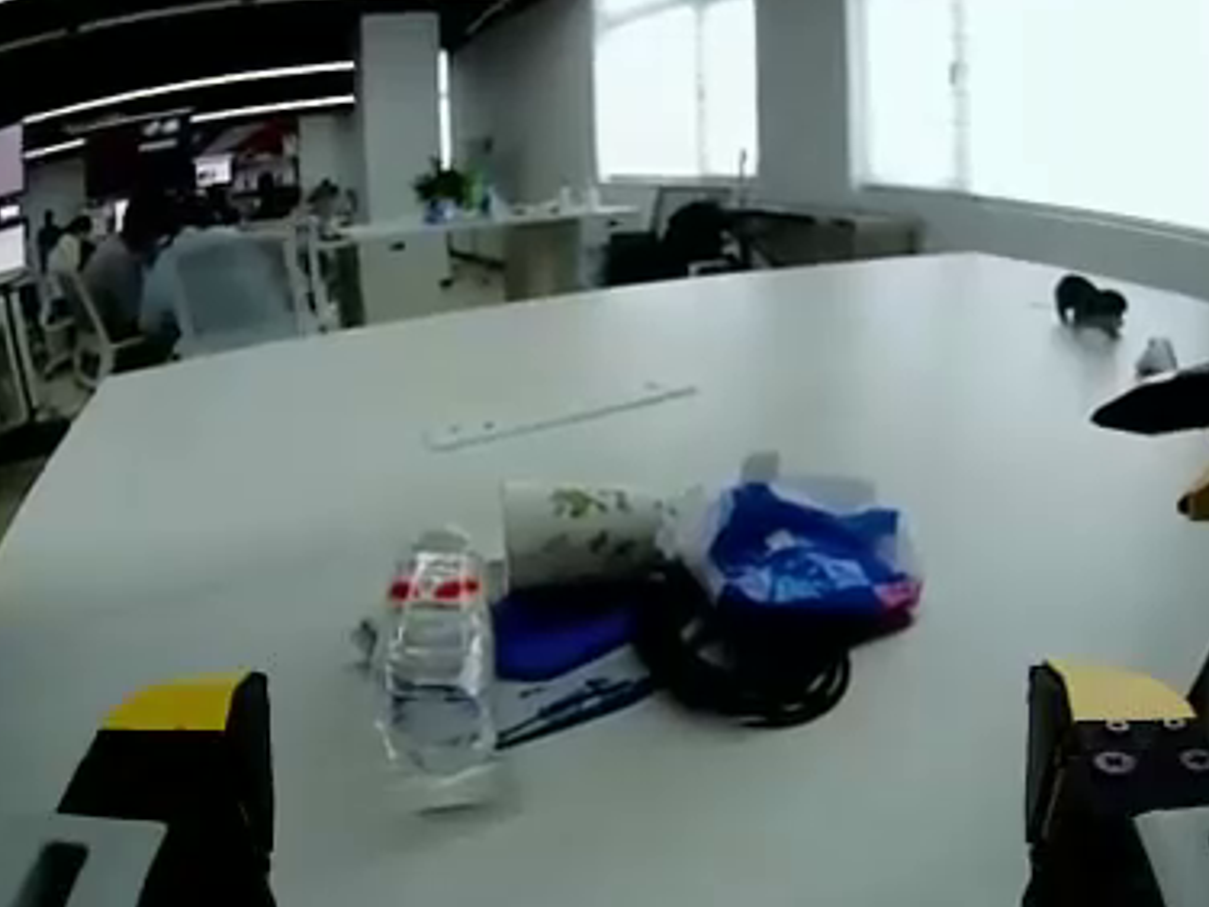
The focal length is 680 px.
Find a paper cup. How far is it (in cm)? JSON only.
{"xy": [570, 532], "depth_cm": 35.5}
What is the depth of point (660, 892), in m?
0.205
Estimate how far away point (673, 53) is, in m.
3.882
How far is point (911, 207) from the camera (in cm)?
272.5
